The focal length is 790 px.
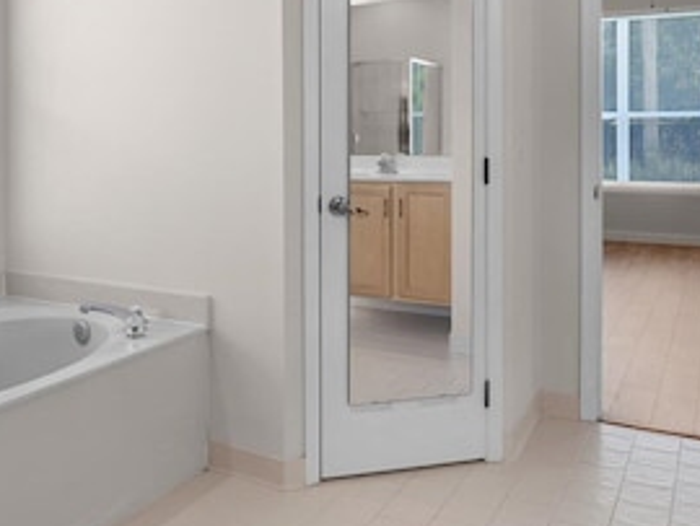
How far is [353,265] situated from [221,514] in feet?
2.87

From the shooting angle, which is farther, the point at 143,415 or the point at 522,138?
the point at 522,138

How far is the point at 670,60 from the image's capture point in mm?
7845

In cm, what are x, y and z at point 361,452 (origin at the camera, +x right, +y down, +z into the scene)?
(3, 61, 282)

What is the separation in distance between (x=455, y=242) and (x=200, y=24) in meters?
1.17

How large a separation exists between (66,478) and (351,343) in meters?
0.99

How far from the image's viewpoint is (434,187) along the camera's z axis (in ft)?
9.15

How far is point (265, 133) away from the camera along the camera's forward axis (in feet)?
8.36

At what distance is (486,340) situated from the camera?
2917 millimetres

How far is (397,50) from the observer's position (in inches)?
105

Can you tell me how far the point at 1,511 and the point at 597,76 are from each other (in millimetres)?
2639

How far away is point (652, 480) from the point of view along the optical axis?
292cm

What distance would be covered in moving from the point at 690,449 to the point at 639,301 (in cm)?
255

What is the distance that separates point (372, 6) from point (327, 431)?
4.70 ft

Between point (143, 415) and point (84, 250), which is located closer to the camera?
point (143, 415)

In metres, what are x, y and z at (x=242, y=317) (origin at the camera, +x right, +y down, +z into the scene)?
(-0.37, 0.17, 2.72)

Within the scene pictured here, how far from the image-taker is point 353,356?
9.09ft

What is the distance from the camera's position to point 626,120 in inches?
320

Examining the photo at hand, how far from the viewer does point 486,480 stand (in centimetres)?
286

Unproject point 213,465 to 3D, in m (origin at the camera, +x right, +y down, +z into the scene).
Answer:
(-0.48, 0.68, 2.86)
